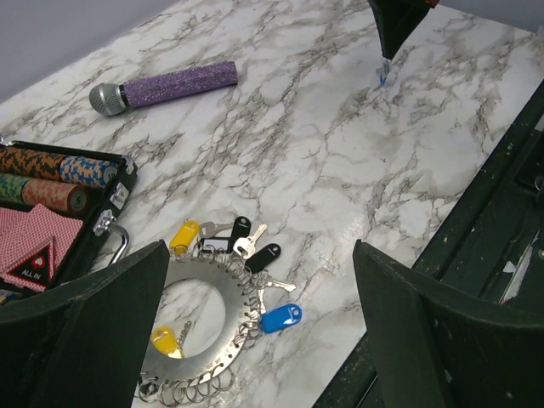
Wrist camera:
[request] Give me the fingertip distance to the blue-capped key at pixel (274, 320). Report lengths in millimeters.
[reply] About 226 millimeters.
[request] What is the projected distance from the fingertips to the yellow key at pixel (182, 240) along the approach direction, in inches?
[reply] About 6.0 inches.
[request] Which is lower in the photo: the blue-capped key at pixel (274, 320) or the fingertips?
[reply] The blue-capped key at pixel (274, 320).
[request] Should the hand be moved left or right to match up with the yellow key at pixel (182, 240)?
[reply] Left.
